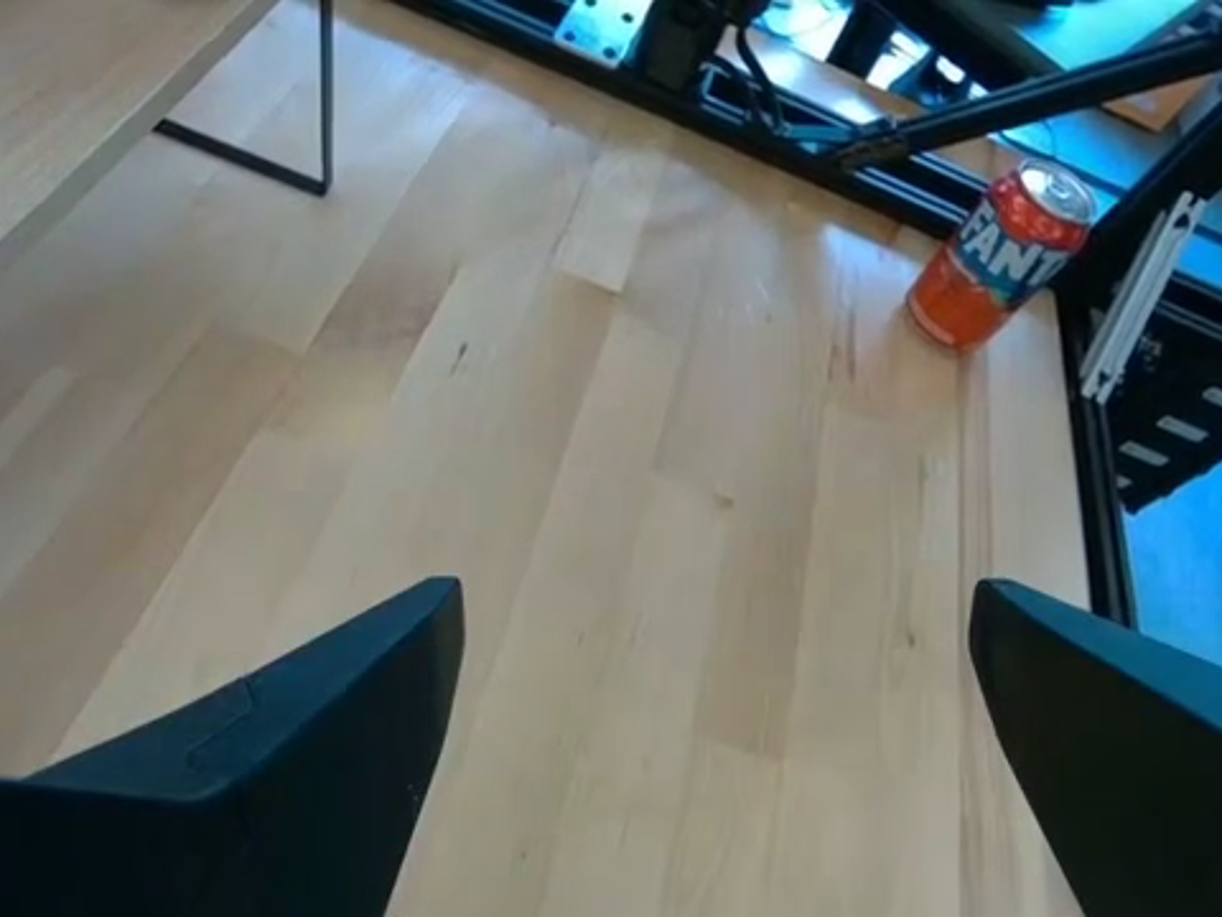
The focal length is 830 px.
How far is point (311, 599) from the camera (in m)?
0.354
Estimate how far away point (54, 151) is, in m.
0.254
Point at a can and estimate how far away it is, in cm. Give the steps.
Pixel: (1019, 238)
Opposite edges: (966, 220), (1034, 289)
Span in pixels = √((1034 - 966)² + (289 - 220)²) = 97 px
True span ≈ 6.0 cm
Depth = focal length · true span / span in pixels = 830 · 6.0 / 97 = 51.3 cm
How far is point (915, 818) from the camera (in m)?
0.388
